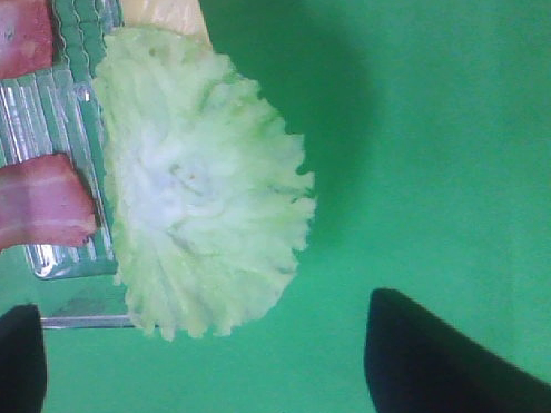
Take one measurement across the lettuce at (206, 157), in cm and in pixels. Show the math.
Physical size ≈ 10.9 cm
Opposite edges: (192, 36), (227, 334)
Size in pixels = √((227 - 192)² + (334 - 36)²) = 300 px
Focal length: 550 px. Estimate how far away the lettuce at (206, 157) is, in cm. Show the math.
Depth = focal length × physical size / size in pixels = 550 × 10.9 / 300 = 20.0 cm
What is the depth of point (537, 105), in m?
0.204
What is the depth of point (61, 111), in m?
0.281
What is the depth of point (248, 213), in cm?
19.8
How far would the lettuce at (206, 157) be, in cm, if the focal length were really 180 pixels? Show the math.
Depth = focal length × physical size / size in pixels = 180 × 10.9 / 300 = 6.5 cm
